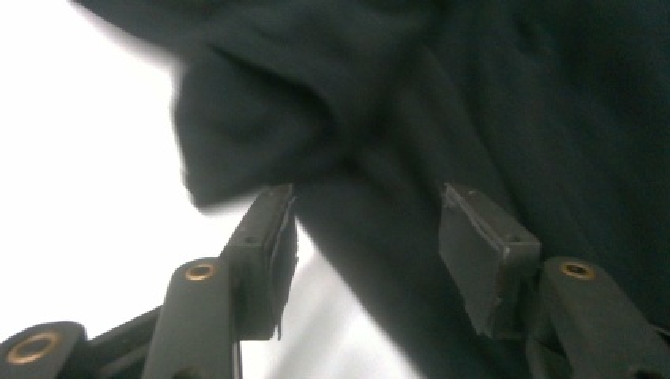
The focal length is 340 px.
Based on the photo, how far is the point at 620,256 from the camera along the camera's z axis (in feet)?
0.483

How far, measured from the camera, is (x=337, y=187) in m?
0.158

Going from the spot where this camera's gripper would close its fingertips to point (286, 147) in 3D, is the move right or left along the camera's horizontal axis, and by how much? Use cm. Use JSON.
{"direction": "left", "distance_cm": 3.2}

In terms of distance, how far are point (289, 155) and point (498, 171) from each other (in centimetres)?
9.8

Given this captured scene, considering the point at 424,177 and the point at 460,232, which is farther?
the point at 424,177

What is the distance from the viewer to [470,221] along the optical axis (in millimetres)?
82

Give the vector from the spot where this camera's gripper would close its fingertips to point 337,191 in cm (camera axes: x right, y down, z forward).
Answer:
(-0.9, -0.6, 4.3)

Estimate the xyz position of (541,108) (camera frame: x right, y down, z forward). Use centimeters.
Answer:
(10.2, -4.0, 16.9)

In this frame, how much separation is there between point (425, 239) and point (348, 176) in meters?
0.045

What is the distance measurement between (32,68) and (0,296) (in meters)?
0.121

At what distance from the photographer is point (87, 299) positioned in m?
0.141

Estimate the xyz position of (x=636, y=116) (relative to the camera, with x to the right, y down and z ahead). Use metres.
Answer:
(0.148, -0.036, 0.168)

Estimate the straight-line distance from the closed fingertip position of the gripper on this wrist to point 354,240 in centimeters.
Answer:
3.5

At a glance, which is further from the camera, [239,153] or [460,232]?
[239,153]

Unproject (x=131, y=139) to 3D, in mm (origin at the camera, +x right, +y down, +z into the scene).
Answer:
(-102, -25, 170)

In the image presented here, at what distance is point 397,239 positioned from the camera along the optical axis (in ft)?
0.471

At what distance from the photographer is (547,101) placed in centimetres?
17.1

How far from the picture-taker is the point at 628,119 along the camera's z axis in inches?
6.62

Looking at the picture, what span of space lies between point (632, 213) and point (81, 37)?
29.8 centimetres

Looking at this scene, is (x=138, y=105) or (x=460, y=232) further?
(x=138, y=105)

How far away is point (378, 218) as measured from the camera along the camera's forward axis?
149 millimetres

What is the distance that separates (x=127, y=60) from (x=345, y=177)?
0.140m

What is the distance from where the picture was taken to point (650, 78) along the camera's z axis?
0.551ft

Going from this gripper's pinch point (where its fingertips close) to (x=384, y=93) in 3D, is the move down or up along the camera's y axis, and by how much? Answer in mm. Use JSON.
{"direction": "up", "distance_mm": 54}
